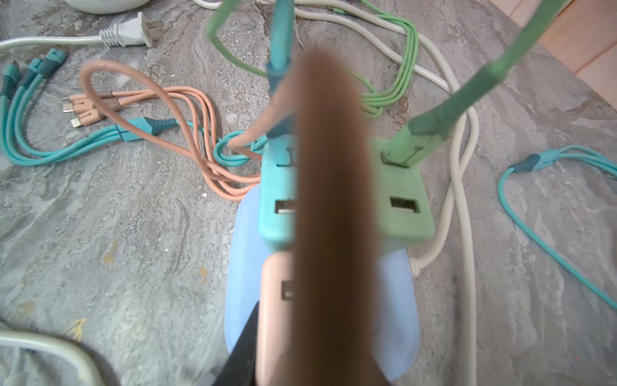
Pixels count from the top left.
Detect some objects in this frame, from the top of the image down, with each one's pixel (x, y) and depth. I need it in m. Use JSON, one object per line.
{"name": "white power cord", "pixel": [137, 31], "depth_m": 0.210}
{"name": "white plastic object", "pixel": [137, 31], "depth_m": 0.210}
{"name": "green charging cable", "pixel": [373, 101], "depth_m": 0.196}
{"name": "green charging cable", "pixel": [424, 133], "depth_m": 0.069}
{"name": "white power cord", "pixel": [455, 193], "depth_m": 0.171}

